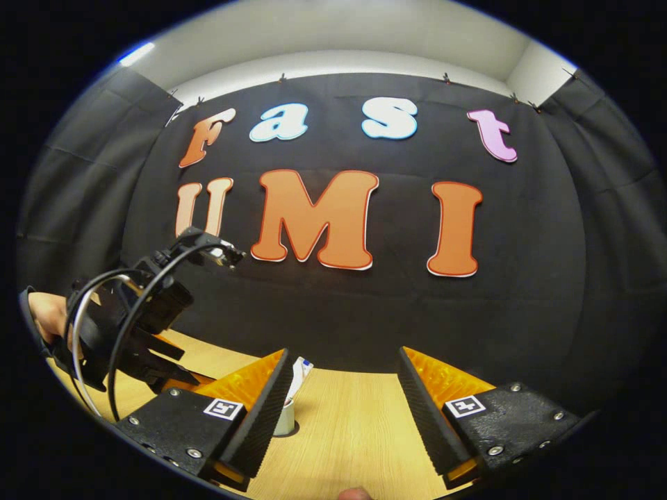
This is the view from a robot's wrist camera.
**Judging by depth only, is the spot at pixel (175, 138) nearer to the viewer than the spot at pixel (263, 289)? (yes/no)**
No

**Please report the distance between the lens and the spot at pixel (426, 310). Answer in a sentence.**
The spot at pixel (426, 310) is at a depth of 54.9 centimeters.

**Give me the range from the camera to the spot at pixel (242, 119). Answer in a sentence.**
From the look of it, the spot at pixel (242, 119) is 72.1 centimeters from the camera.

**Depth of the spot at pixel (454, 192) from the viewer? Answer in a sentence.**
The z-distance from the camera to the spot at pixel (454, 192) is 54.8 centimeters.

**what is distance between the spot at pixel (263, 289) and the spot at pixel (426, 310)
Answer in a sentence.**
The estimated distance from the spot at pixel (426, 310) to the spot at pixel (263, 289) is 47.2 centimeters.

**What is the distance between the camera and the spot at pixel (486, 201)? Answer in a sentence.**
The spot at pixel (486, 201) lies at roughly 52.7 centimeters from the camera.

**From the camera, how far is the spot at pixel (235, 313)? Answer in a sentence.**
From where the picture was taken, the spot at pixel (235, 313) is about 64.7 centimeters away.

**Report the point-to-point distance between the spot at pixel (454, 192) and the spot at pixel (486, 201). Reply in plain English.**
Straight-line distance, the spot at pixel (454, 192) to the spot at pixel (486, 201): 11.0 centimeters.

